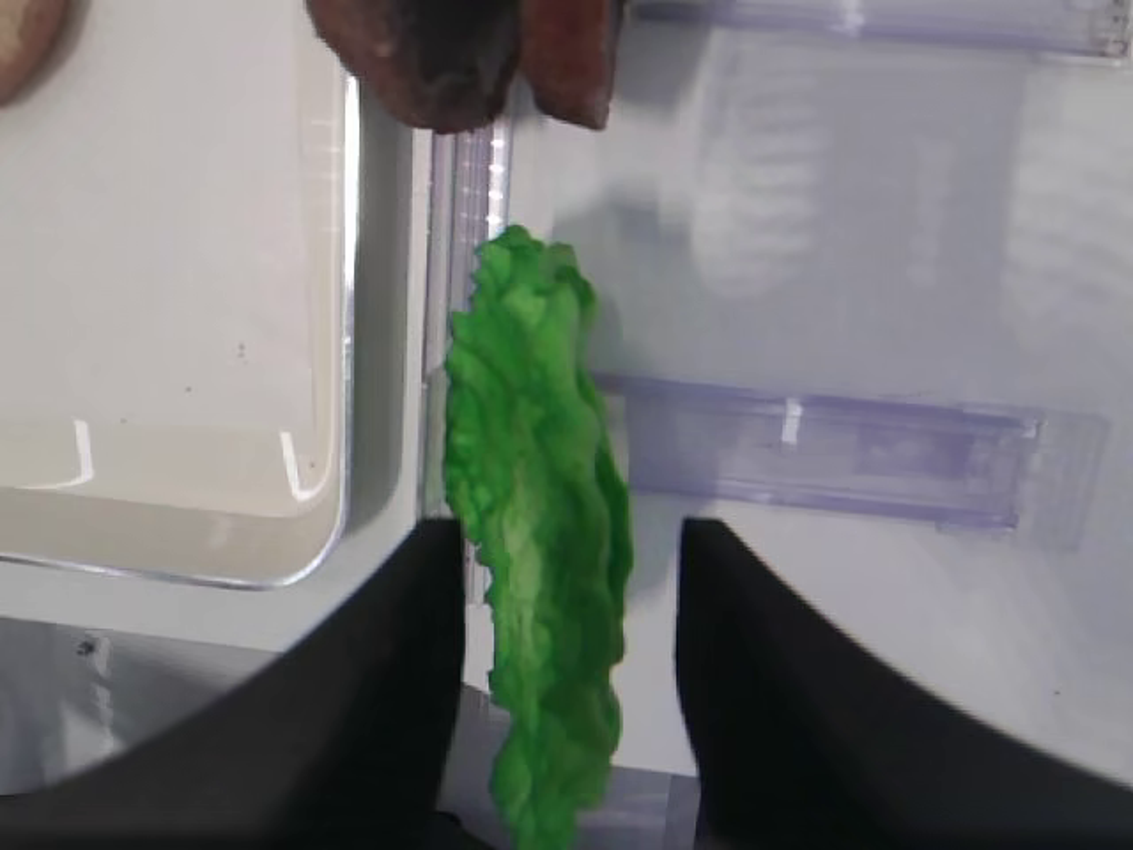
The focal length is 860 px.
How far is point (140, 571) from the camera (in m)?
0.241
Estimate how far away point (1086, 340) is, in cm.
23.1
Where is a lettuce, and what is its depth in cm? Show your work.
Position in the image: (540, 587)
Edge pixels: (498, 237), (585, 807)
Span in pixels = sqrt((585 - 498)**2 + (807 - 237)**2) = 577 px
Real span ~ 11.5 cm
Depth = focal length * real span / span in pixels = 860 * 11.5 / 577 = 17.1 cm
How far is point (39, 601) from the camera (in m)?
0.275
